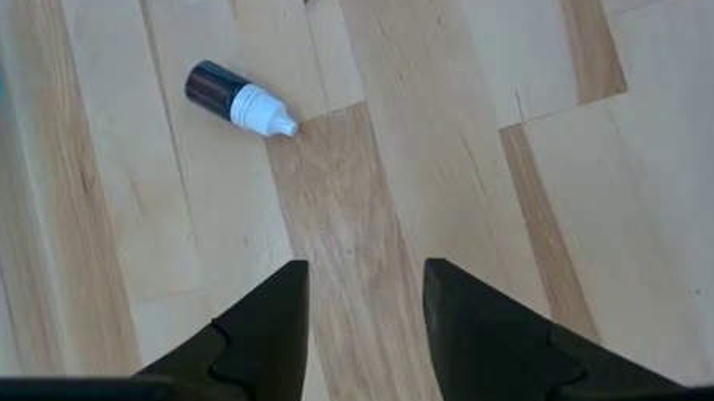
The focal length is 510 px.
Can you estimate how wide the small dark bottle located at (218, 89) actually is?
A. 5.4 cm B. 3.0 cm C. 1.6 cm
C.
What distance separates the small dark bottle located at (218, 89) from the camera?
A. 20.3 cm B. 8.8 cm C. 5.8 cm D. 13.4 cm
A.
